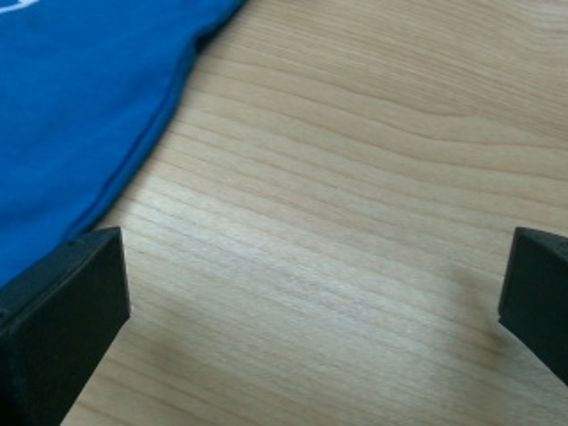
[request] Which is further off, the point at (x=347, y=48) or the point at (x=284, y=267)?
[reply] the point at (x=347, y=48)
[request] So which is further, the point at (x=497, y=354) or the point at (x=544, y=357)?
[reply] the point at (x=497, y=354)
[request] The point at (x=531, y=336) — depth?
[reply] 8.0 cm
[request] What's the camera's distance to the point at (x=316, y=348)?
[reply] 10.4 cm
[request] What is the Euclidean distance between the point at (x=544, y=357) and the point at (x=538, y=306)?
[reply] 1.0 cm
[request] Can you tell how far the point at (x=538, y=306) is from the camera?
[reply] 7.7 cm
